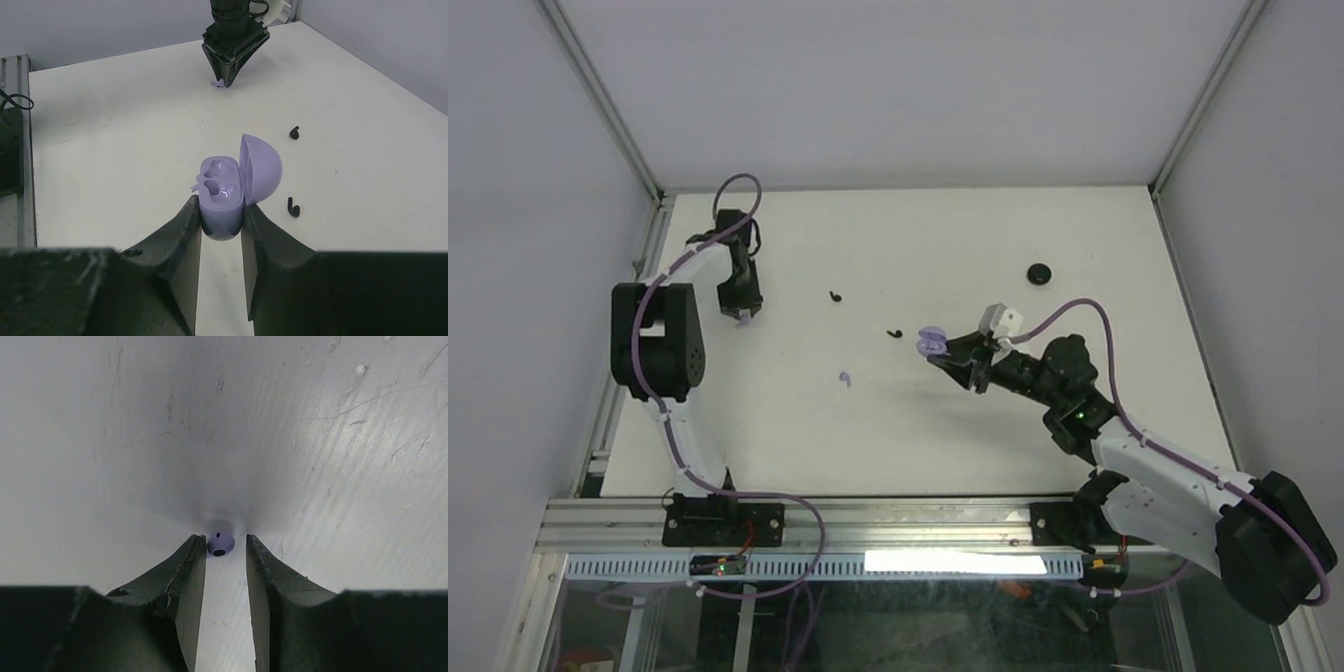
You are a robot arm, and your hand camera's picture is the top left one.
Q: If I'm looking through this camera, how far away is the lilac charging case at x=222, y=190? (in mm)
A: 131 millimetres.
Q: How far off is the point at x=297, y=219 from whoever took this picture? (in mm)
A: 357 millimetres.
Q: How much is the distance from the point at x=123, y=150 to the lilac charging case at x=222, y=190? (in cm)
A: 34.0 centimetres.
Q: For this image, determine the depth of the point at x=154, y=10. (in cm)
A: 66.6 centimetres.
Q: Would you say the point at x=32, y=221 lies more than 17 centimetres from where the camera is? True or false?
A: True.
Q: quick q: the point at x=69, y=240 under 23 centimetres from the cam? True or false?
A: False.
